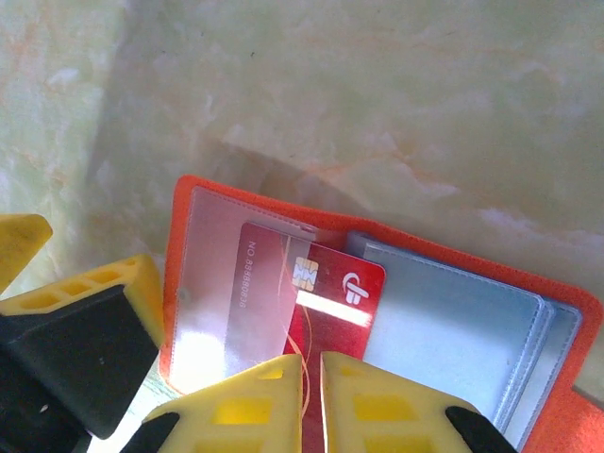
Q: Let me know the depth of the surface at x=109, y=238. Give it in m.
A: about 0.207m
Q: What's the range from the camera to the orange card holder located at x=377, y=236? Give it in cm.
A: about 13.0cm
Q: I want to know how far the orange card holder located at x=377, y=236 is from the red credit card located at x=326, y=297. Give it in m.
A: about 0.030m
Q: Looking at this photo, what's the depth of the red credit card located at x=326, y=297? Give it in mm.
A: about 138mm
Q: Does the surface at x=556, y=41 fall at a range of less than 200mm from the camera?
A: yep
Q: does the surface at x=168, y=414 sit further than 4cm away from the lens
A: yep
